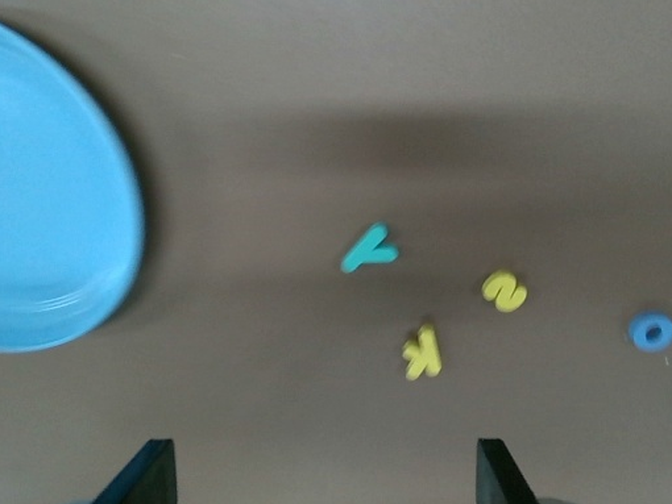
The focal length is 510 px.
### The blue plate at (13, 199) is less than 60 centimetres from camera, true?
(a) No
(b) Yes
b

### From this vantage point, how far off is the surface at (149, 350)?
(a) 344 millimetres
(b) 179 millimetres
a

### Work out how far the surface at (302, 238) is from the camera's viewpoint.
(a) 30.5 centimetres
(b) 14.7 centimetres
a

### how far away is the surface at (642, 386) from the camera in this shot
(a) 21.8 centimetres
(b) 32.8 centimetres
b

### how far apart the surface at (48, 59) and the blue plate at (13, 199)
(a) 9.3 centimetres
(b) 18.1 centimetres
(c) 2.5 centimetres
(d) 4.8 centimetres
a

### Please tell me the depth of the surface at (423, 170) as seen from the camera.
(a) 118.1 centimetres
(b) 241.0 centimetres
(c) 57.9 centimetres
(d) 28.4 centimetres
d

